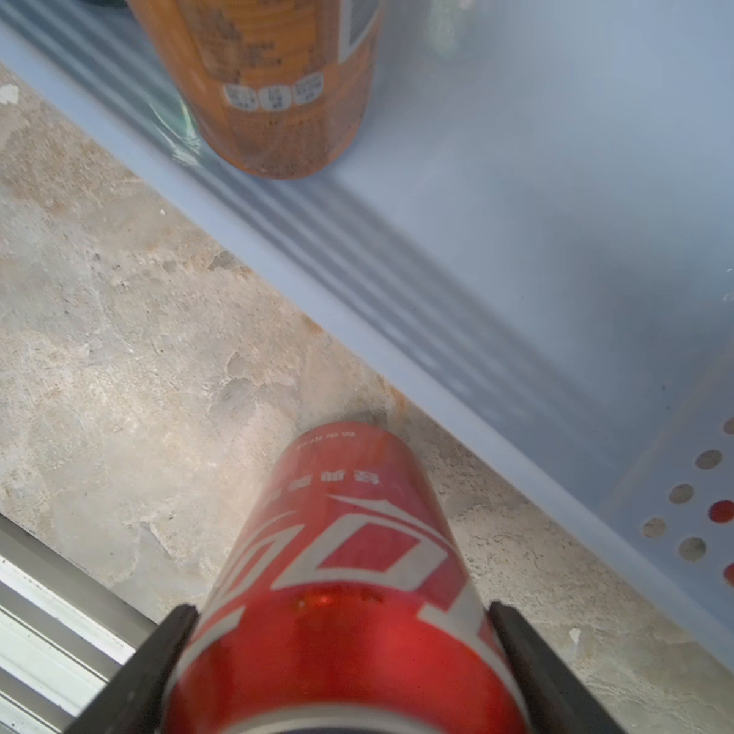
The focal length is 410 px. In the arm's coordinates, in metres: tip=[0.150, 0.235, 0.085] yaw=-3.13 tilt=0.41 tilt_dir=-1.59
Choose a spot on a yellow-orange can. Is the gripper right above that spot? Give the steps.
Yellow-orange can: pixel (270, 65)
Where the gripper would land: (342, 508)
Error right in the image ≈ -0.018 m
Error up in the image ≈ 0.117 m
Image right, in the arm's axes = (cos(yaw), sin(yaw)) = (cos(-3.13), sin(-3.13)) = (-1.000, -0.012)
Image up, in the arm's axes = (-sin(yaw), cos(yaw)) = (0.012, -1.000)
Move = error right * image right + error up * image up = -0.018 * (-1.000, -0.012) + 0.117 * (0.012, -1.000) = (0.019, -0.117) m
Target = tip + move = (0.150, 0.235) + (0.019, -0.117) = (0.169, 0.118) m
Length of the move = sqrt(0.019^2 + (-0.117)^2) = 0.119 m
Lined up (within 0.02 m)? 0.119 >= 0.02, so no
